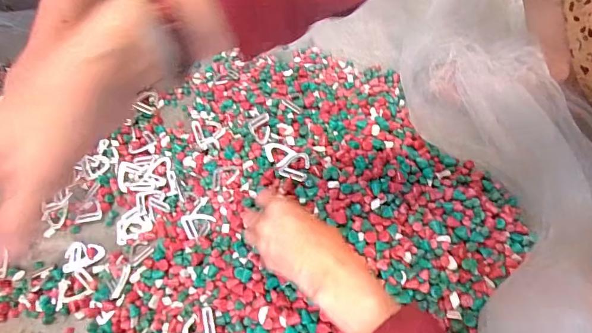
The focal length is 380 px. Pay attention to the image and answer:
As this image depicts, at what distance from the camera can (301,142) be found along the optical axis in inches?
21.05

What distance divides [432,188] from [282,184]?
19.6 cm

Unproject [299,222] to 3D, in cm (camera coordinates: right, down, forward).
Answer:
(0.3, 5.0, 34.3)

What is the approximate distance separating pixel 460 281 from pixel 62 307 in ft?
1.64

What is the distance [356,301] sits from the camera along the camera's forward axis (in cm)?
29.6

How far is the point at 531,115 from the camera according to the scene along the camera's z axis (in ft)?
1.45

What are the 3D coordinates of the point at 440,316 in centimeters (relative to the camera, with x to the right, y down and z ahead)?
(16.0, 16.5, 42.5)

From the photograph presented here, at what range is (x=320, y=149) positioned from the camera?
524mm

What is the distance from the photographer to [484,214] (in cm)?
48.0

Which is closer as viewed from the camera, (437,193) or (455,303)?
(455,303)

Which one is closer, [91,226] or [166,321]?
[166,321]

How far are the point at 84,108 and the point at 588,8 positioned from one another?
454 mm

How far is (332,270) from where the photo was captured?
1.029 feet

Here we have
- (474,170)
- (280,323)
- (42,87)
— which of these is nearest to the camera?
(42,87)

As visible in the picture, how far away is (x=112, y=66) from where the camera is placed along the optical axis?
18.3 centimetres

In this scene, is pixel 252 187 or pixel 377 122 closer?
pixel 252 187

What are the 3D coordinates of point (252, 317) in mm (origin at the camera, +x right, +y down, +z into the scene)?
(-49, 171, 434)

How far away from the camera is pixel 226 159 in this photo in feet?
1.76

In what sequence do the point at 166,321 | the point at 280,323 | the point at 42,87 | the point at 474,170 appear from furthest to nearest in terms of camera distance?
1. the point at 474,170
2. the point at 166,321
3. the point at 280,323
4. the point at 42,87

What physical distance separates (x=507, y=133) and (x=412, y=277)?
0.21 metres

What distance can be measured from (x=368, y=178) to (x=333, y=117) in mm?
119

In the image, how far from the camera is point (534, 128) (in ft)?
1.46
